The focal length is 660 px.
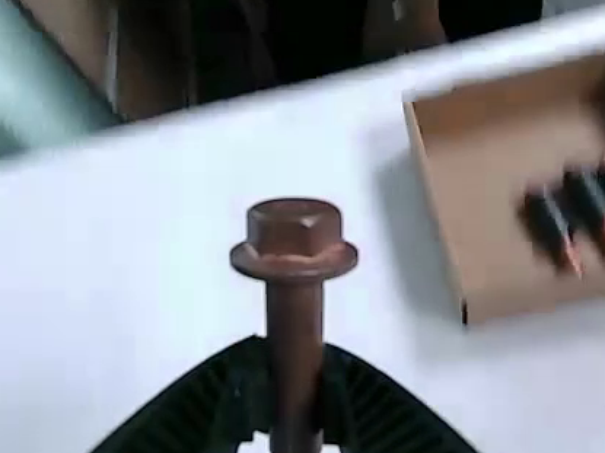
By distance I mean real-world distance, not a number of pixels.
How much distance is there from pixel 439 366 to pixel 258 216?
292 millimetres

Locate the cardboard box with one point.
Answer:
[439, 191]

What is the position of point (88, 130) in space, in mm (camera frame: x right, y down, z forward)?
(-367, -164, 1156)

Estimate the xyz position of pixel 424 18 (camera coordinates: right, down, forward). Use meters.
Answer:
(0.253, -0.429, 1.380)

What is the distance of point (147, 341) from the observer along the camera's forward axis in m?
0.432

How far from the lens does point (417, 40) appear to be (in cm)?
142.8

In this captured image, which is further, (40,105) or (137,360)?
(40,105)

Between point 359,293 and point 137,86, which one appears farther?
point 137,86

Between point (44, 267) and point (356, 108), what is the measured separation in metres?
0.256

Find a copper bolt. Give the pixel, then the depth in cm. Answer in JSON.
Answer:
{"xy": [292, 243], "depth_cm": 11.2}

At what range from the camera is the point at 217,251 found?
456 millimetres

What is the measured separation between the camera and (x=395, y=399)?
0.372 ft

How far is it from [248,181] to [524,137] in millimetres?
194

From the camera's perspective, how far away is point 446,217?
42.8 cm

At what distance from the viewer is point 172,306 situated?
0.442m

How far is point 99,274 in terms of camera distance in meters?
0.469

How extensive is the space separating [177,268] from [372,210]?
14.0 centimetres

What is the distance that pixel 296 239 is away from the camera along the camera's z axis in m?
0.111

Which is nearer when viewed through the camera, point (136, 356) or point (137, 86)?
point (136, 356)
